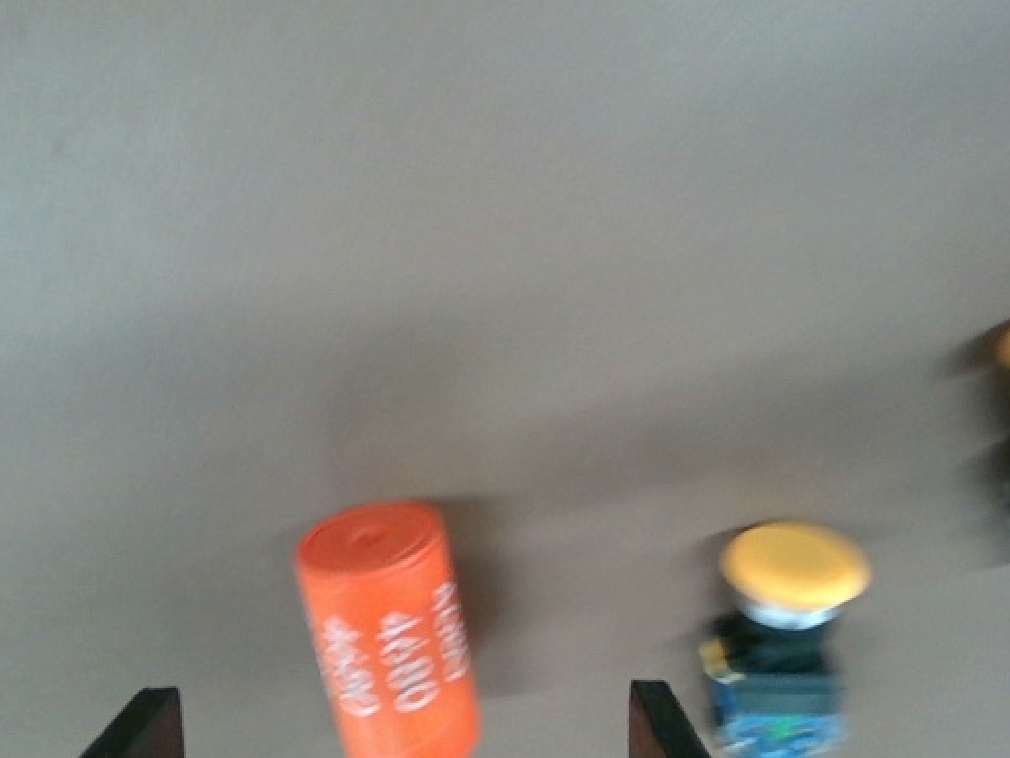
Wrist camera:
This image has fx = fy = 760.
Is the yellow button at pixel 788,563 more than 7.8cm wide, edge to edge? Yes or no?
no
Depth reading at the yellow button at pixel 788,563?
22.9cm
